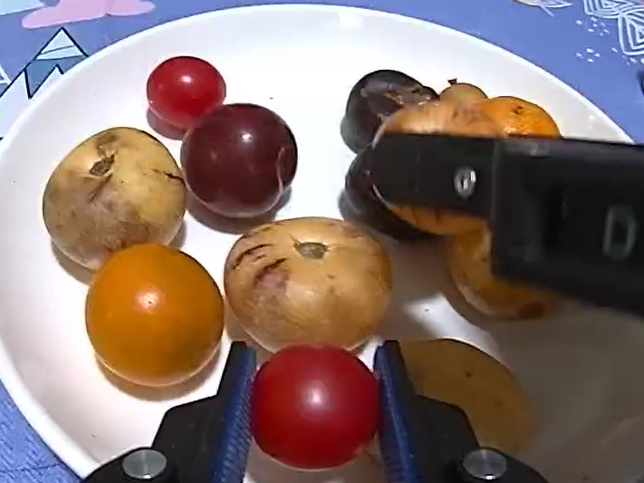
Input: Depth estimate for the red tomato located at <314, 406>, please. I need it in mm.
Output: 106 millimeters.
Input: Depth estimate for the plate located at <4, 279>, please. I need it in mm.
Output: 143 millimeters.
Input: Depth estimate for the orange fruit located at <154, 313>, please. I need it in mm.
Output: 132 millimeters.
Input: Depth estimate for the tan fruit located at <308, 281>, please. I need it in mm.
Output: 140 millimeters.
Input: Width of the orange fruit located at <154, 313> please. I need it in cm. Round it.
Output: 4 centimeters.
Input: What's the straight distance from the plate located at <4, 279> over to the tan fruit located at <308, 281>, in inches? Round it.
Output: 3 inches.
